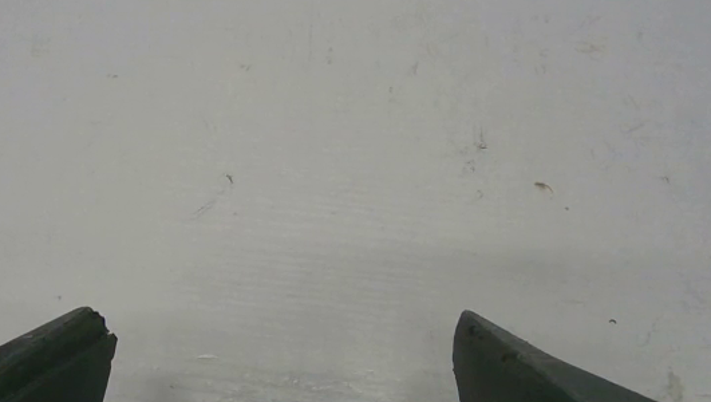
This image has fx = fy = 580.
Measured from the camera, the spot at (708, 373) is 19.0 cm away.
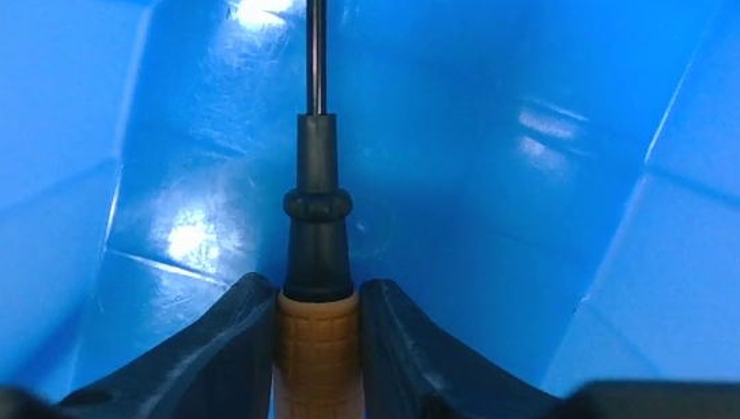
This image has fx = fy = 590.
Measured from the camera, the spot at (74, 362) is 15.5 cm away.
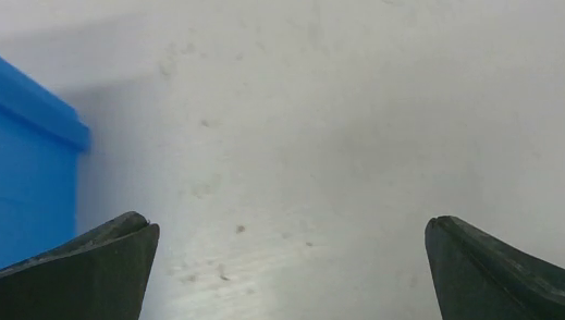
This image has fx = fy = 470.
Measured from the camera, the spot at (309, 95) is 30.6 cm away.
